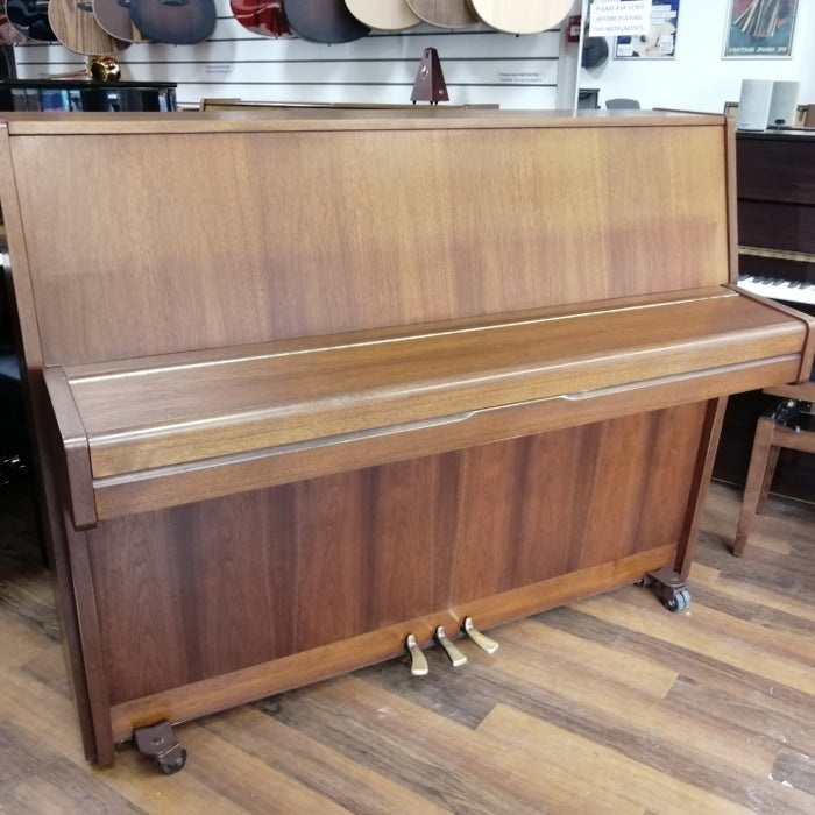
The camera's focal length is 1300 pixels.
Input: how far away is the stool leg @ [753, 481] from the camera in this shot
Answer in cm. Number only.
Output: 315.0
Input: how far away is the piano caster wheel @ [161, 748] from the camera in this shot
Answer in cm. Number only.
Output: 244.8
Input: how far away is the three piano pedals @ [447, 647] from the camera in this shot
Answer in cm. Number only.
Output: 273.5
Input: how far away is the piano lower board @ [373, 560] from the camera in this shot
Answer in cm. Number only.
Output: 261.6
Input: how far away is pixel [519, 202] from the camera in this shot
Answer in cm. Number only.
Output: 258.8
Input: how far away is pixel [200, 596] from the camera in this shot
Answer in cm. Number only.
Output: 246.0
